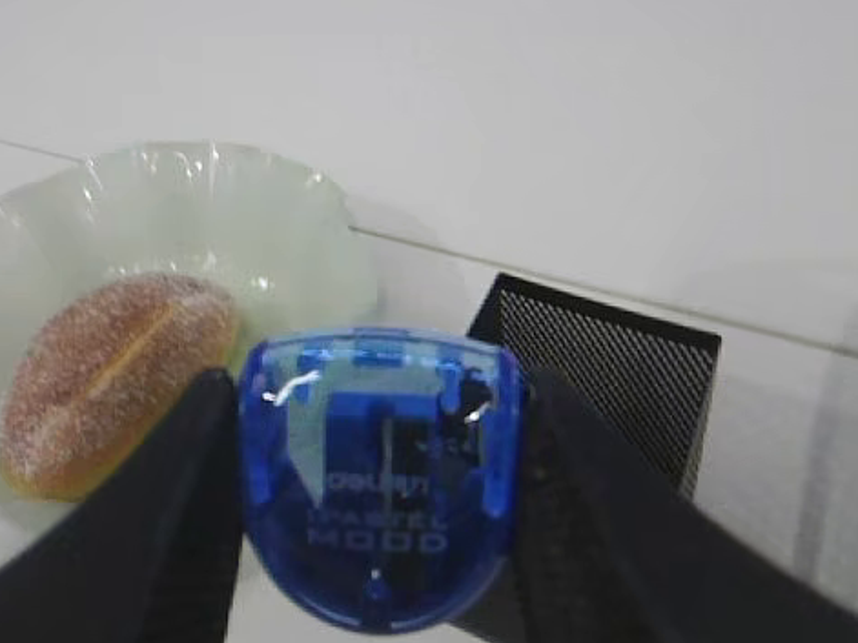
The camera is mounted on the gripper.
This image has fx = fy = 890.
Looking at the picture, what's the actual width of the blue translucent pencil sharpener at (379, 432) in centimeters? Roughly is fine. Just the number.
3
How far is the plate at (241, 217) from me, looking through this camera in centimeters? Roughly is fine. Just the number.
45
